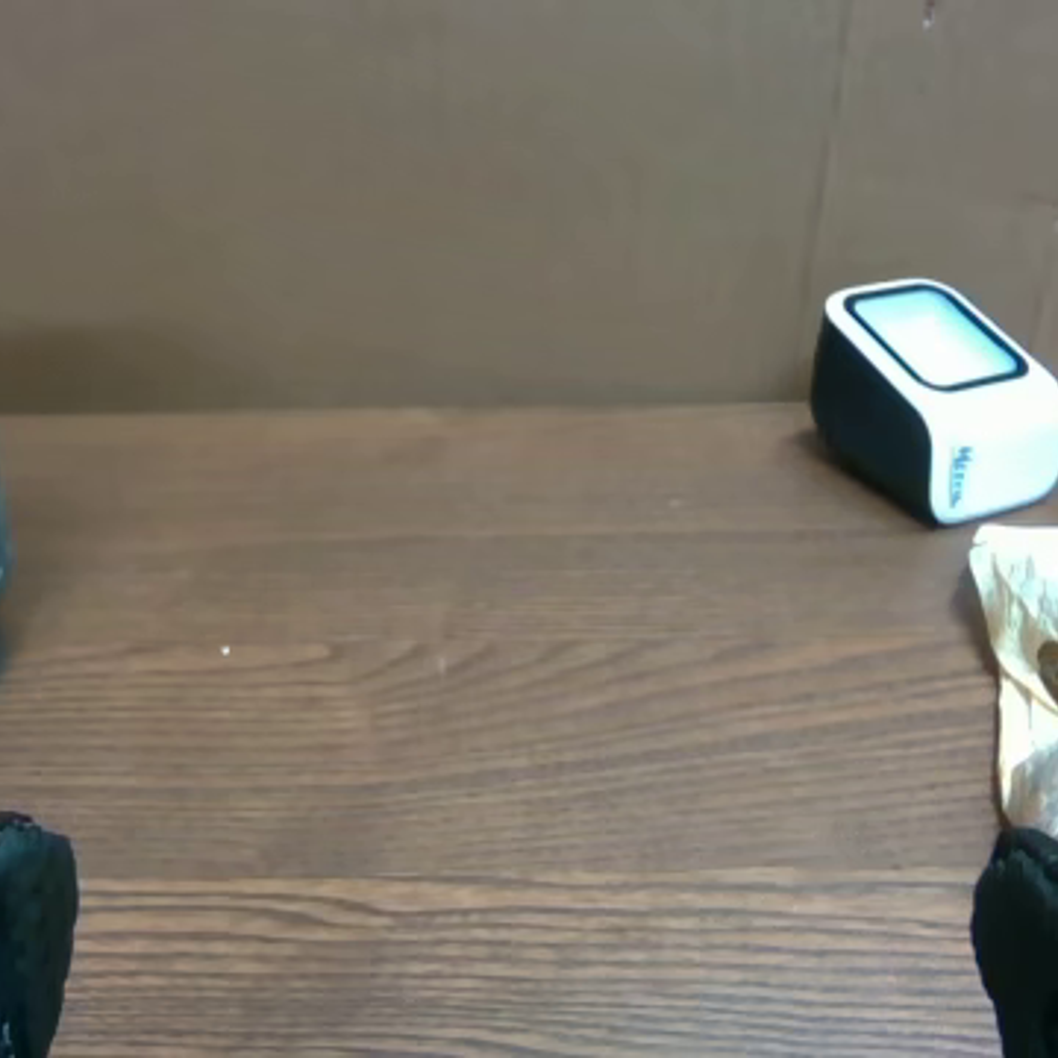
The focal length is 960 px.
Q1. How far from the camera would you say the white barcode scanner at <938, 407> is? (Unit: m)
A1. about 0.458 metres

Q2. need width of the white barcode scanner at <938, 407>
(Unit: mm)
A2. about 144 millimetres

